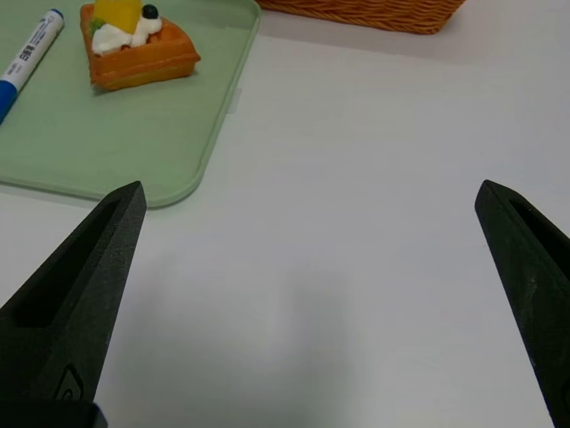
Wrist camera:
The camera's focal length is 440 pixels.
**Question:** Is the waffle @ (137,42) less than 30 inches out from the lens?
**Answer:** yes

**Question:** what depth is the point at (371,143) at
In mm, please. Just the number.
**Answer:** 337

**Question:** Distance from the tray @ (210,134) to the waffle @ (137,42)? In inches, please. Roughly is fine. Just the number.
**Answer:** 4

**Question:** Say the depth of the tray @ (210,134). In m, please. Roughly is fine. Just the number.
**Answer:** 0.33

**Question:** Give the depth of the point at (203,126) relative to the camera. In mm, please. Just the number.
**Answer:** 334

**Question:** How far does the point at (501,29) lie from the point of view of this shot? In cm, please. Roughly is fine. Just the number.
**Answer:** 45

